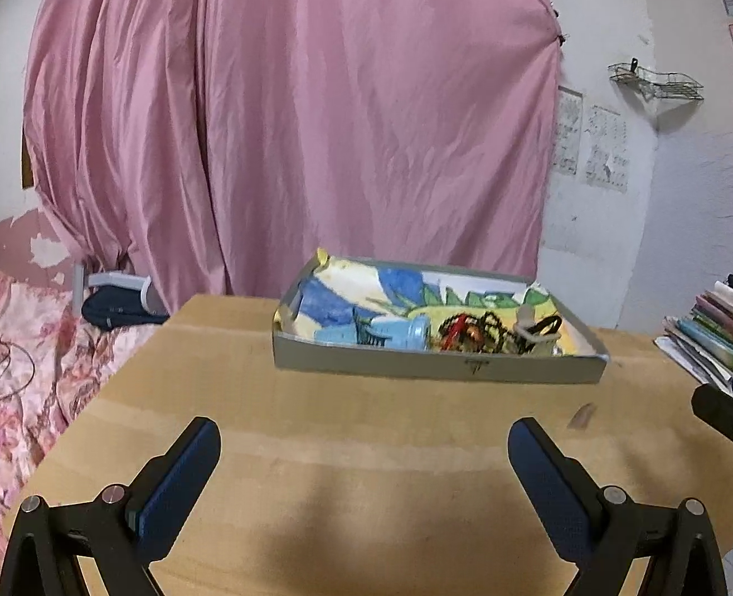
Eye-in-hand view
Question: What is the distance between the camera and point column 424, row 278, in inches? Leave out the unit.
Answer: 20.5

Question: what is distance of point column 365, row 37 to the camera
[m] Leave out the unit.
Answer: 0.716

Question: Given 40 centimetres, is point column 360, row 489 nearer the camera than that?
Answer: Yes

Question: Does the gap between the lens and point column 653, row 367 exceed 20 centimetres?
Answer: Yes

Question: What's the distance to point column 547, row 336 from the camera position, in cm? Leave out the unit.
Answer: 32.9

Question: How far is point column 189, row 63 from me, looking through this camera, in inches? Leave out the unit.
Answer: 25.9

